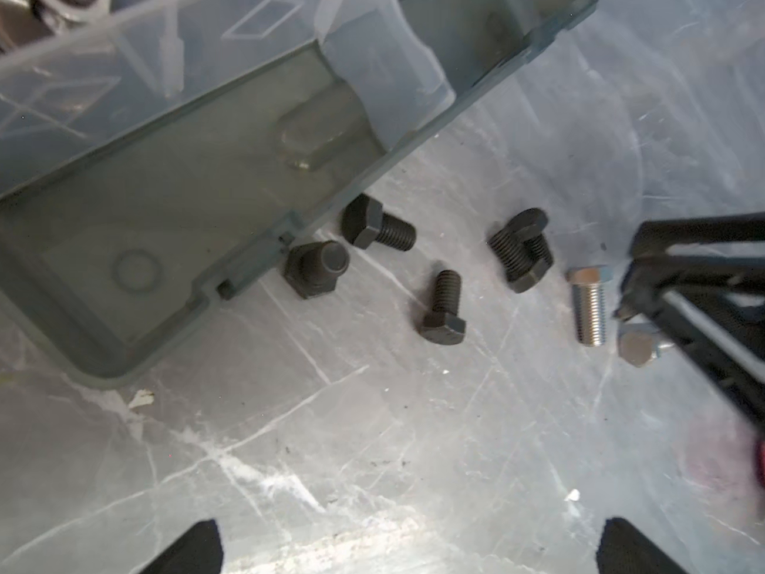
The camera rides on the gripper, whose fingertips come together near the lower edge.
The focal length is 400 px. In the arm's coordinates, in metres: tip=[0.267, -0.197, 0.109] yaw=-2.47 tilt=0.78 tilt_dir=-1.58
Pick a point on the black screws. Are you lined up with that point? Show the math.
Black screws: at (445, 307)
Spot straight below the gripper: (295, 464)
Offset right in the picture ~ 0.069 m
Offset up in the picture ~ 0.067 m
Picture right, in the arm's axes = (cos(yaw), sin(yaw)) = (cos(-2.47), sin(-2.47)) = (-0.783, -0.622)
Picture up, in the arm's axes = (-sin(yaw), cos(yaw)) = (0.622, -0.783)
Move = offset right * picture right + offset up * picture up = 0.069 * (-0.783, -0.622) + 0.067 * (0.622, -0.783) = (-0.012, -0.095) m
Goal = tip + move = (0.267, -0.197) + (-0.012, -0.095) = (0.255, -0.292) m
Length of the move = sqrt((-0.012)**2 + (-0.095)**2) = 0.096 m
Lined up (within 0.02 m)? 0.096 >= 0.02, so no
